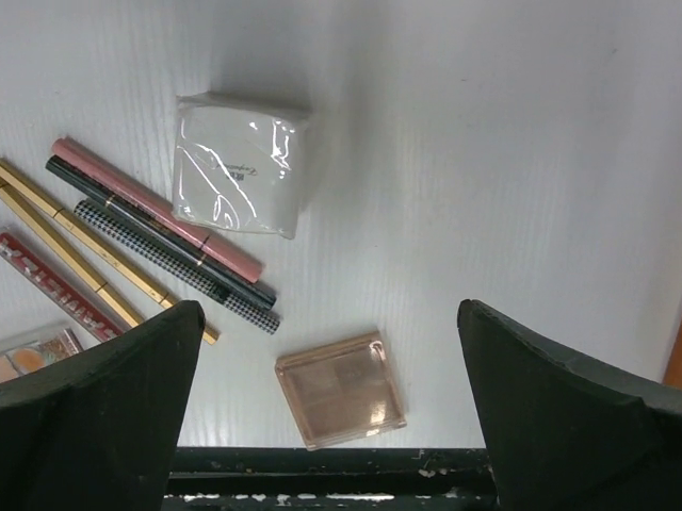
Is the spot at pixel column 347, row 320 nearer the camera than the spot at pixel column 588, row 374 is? No
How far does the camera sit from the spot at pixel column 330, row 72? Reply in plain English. The camera sees the spot at pixel column 330, row 72 at a depth of 233 millimeters.
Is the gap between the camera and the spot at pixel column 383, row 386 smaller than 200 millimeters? No
